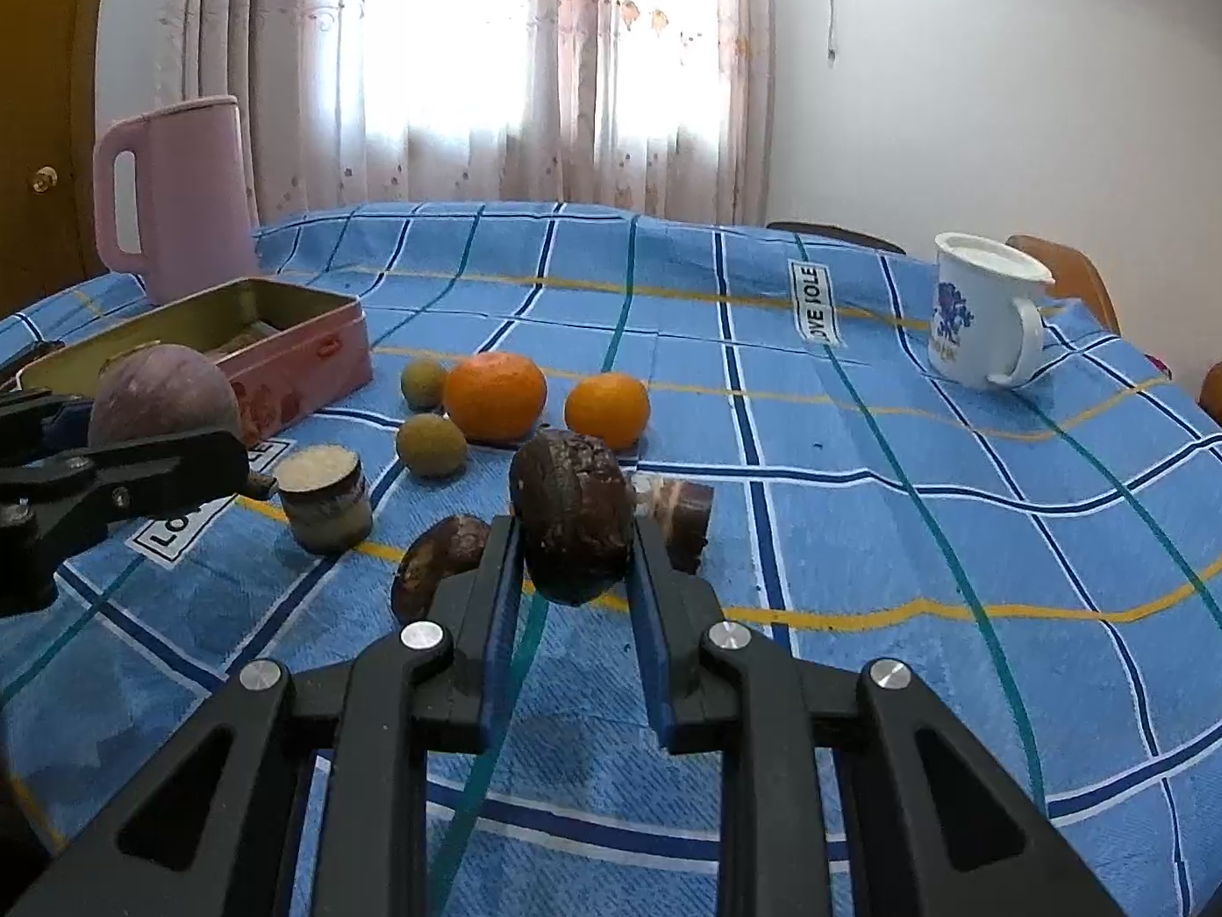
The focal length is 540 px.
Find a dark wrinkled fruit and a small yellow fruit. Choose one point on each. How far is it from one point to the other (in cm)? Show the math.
Dark wrinkled fruit: pixel (569, 495), depth: about 10.4 cm
Small yellow fruit: pixel (432, 447), depth: about 21.5 cm
Gap across the image: about 5.5 cm
Depth gap = 21.5 - 10.4 = 11.1 cm
Distance = sqrt(gap across the image^2 + depth gap^2) = sqrt(5.5^2 + 11.1^2) = 12.4 cm
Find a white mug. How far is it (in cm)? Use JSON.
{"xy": [983, 329], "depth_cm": 29.0}
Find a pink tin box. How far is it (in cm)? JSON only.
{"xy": [291, 348], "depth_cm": 24.5}
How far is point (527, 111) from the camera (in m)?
1.388
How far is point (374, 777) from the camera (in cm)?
4.9
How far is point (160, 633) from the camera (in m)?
0.127
